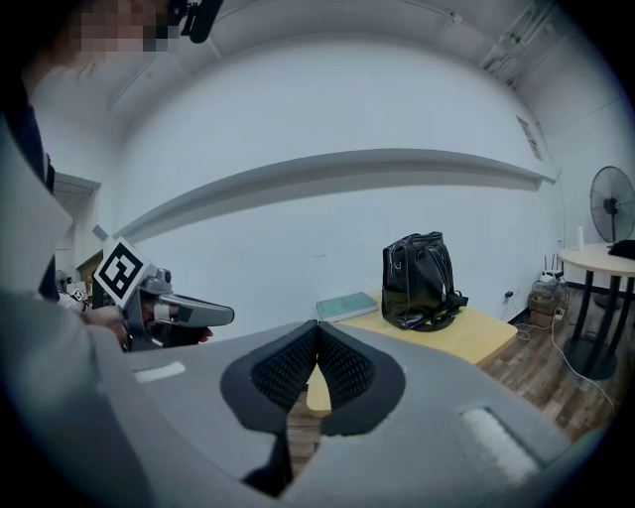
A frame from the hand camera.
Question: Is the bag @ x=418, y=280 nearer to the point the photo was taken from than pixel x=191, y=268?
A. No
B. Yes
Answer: B.

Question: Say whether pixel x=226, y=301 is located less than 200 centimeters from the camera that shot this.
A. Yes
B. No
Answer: A.

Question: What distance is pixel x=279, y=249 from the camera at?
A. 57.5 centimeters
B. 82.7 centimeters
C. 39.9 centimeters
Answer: B.

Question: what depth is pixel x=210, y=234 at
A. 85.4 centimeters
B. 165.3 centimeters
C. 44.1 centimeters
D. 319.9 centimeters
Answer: A.

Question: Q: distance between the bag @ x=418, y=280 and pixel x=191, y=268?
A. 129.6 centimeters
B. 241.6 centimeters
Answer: A.

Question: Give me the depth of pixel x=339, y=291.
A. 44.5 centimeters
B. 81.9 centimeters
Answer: B.

